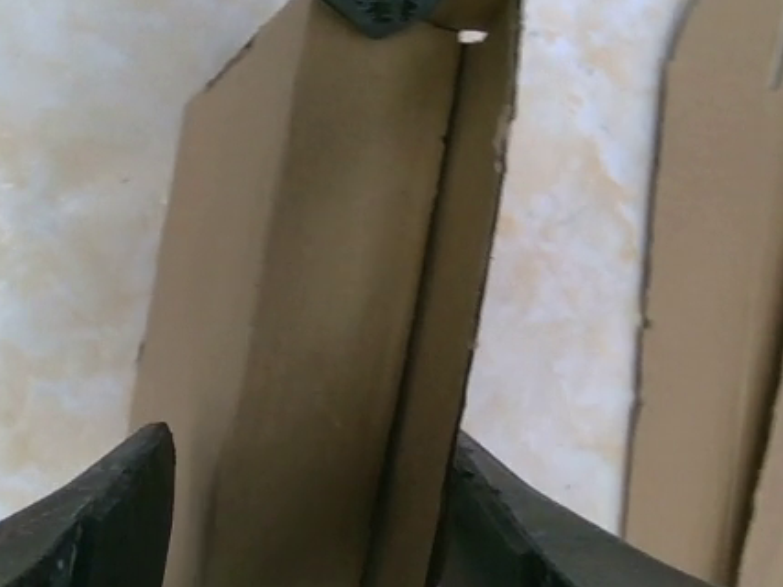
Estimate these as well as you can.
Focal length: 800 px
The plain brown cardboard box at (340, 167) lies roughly 5 centimeters from the fingertips.
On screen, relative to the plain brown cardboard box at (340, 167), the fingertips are lower.
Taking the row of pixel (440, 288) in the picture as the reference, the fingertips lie below it.
